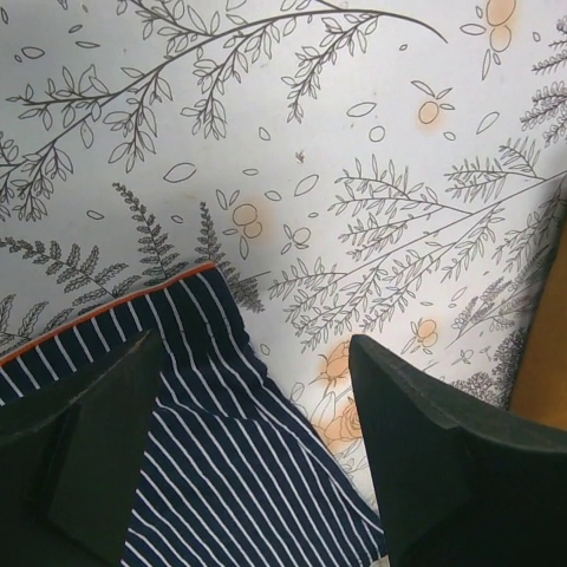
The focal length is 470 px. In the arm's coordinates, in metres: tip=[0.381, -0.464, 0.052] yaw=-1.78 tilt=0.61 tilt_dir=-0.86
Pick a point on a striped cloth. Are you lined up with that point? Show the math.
Striped cloth: pixel (241, 487)
Going straight down, the gripper lands at: (228, 312)
Gap right in the picture ~ 0.006 m
Gap up in the picture ~ -0.094 m
Picture right, in the arm's axes = (cos(yaw), sin(yaw)) = (cos(-1.78), sin(-1.78)) = (-0.208, -0.978)
Picture up, in the arm's axes = (-sin(yaw), cos(yaw)) = (0.978, -0.208)
Move = gap right * picture right + gap up * picture up = 0.006 * (-0.208, -0.978) + (-0.094) * (0.978, -0.208) = (-0.093, 0.014) m
New position = tip + move = (0.381, -0.464) + (-0.093, 0.014) = (0.288, -0.450) m
Length of the move = sqrt((-0.093)**2 + 0.014**2) = 0.094 m
Lined up (within 0.02 m)? 0.094 >= 0.02, so no
